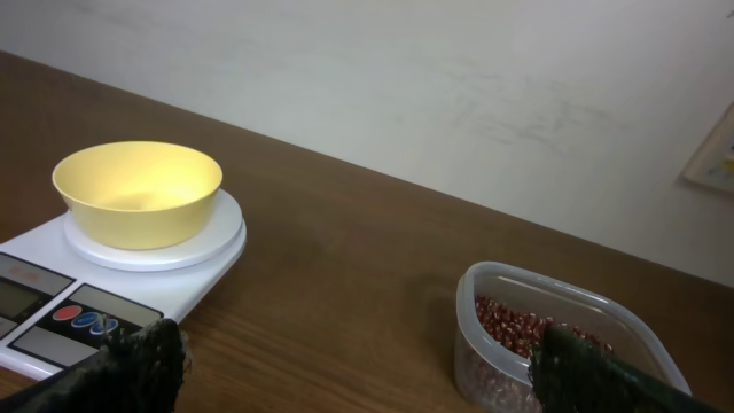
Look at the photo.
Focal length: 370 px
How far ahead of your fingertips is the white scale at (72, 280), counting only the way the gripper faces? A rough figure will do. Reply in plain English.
The white scale: 151 mm.
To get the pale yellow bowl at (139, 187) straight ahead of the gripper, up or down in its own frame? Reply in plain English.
Move down.
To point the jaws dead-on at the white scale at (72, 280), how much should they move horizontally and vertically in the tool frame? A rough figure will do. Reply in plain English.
Move the gripper 215 mm to the left and 91 mm down.
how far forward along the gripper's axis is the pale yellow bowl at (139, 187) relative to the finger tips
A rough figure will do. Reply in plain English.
Close to 252 mm.
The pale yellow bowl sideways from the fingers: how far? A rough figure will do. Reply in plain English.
Looks like 214 mm to the left.
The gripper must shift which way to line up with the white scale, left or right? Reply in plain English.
Looks like left.
